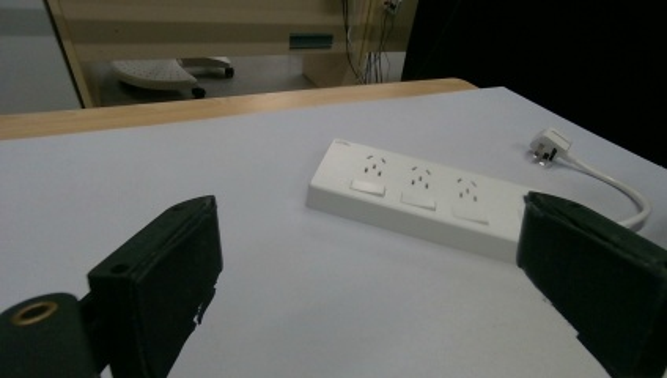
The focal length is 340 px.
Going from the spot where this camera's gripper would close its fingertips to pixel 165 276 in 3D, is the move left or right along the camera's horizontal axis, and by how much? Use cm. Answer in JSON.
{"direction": "left", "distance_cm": 4.2}

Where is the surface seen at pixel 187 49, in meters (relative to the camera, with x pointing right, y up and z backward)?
(-0.563, 0.538, -1.310)

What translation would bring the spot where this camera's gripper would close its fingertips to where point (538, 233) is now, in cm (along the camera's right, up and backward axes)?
(4.1, -0.4, 3.0)

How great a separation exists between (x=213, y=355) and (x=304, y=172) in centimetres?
19.0

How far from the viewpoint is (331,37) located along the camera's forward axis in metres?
1.554

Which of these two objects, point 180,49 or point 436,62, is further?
point 436,62

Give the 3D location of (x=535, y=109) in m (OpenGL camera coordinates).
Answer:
(0.341, 0.135, -0.573)

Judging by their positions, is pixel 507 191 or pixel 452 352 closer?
pixel 452 352

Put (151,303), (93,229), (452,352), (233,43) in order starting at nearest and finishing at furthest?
(151,303)
(452,352)
(93,229)
(233,43)

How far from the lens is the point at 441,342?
219 millimetres

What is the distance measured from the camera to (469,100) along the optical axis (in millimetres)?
559

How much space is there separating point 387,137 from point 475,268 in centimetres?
20.0

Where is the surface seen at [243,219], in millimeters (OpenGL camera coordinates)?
(-74, -25, -280)

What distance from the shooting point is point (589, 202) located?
371 mm

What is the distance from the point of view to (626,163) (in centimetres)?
45.9

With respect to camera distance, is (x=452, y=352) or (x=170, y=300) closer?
(x=170, y=300)

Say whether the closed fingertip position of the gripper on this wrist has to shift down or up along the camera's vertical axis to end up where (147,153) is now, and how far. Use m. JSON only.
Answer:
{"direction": "up", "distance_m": 0.042}

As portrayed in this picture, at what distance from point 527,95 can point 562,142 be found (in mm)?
820

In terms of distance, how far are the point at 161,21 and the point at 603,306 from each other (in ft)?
4.809

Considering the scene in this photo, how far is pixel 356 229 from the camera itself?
28.9 centimetres

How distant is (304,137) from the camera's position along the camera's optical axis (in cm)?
39.2

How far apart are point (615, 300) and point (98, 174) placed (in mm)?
351

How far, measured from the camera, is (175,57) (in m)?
1.306

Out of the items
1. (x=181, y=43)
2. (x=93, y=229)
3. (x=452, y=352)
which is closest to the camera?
(x=452, y=352)

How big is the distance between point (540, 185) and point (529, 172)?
0.082 ft

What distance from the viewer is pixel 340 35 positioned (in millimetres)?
1573

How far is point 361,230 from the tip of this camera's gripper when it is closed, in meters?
0.178
